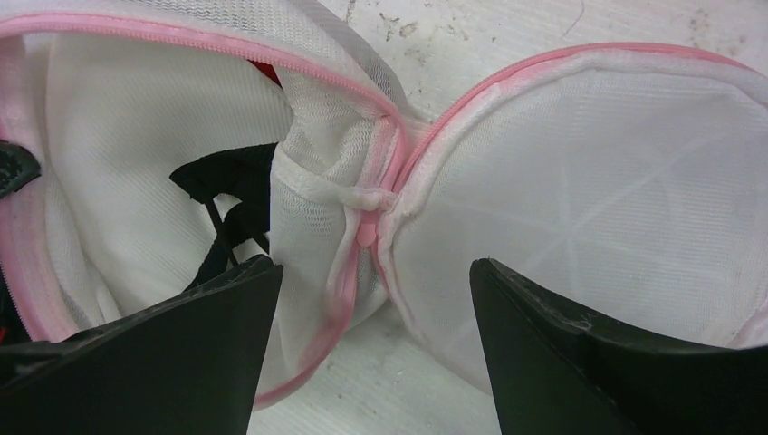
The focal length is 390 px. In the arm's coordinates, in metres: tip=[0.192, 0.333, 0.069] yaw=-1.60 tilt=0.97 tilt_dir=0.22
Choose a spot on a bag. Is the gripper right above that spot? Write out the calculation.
Bag: at (585, 176)
Going straight down, the gripper lands at: (398, 261)
Offset right in the image ≈ 0.081 m
Offset up in the image ≈ 0.038 m
Image right, in the arm's axes = (cos(yaw), sin(yaw)) = (cos(-1.60), sin(-1.60)) = (-0.029, -1.000)
Image up, in the arm's axes = (-sin(yaw), cos(yaw)) = (1.000, -0.029)
Move = offset right * image right + offset up * image up = 0.081 * (-0.029, -1.000) + 0.038 * (1.000, -0.029) = (0.036, -0.082) m
Goal = tip + move = (0.192, 0.333) + (0.036, -0.082) = (0.228, 0.251) m
Length of the move = sqrt(0.036^2 + (-0.082)^2) = 0.090 m
Lined up (within 0.02 m)? 0.090 >= 0.02, so no
